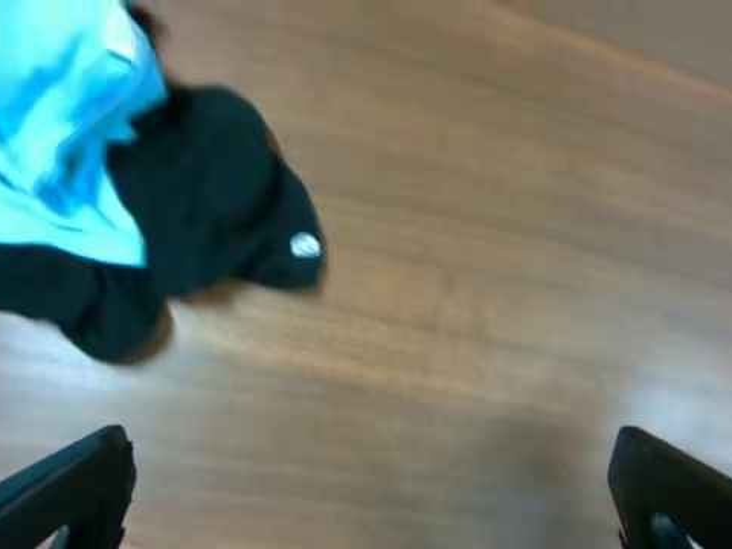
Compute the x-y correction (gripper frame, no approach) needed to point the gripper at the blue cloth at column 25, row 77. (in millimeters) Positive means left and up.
(202, 51)

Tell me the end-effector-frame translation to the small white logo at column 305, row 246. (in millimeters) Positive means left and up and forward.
(52, -69, 267)

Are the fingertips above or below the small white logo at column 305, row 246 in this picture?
Below.

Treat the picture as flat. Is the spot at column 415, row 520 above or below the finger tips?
Below.

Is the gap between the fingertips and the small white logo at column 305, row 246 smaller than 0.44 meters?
Yes.

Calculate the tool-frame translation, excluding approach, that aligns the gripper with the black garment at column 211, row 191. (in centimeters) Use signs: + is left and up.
(11.4, -2.6)

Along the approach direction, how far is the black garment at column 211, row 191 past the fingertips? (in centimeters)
26.1

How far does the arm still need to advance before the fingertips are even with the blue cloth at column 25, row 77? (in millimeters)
232

